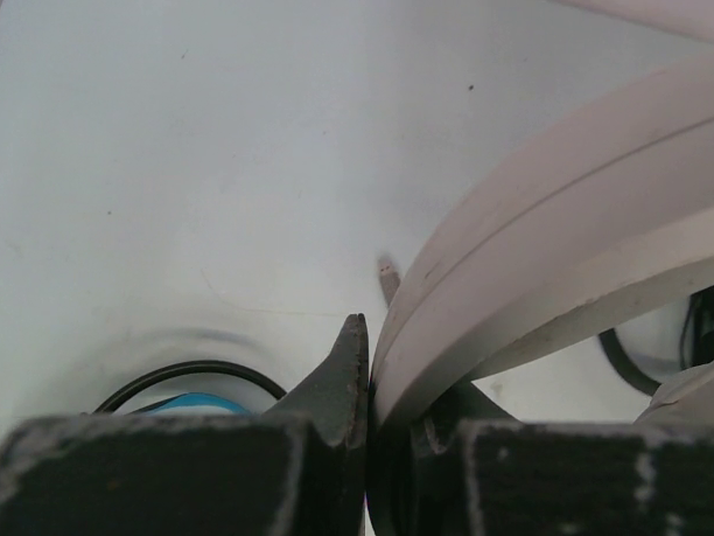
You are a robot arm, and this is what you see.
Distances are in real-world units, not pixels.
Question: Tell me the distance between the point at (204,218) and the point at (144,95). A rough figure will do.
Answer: Looks like 13 cm.

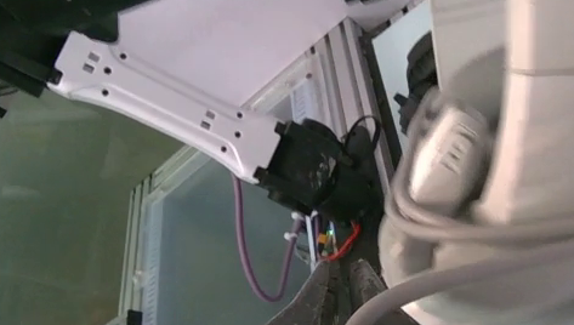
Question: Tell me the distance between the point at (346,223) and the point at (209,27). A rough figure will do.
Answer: Looks like 37 cm.

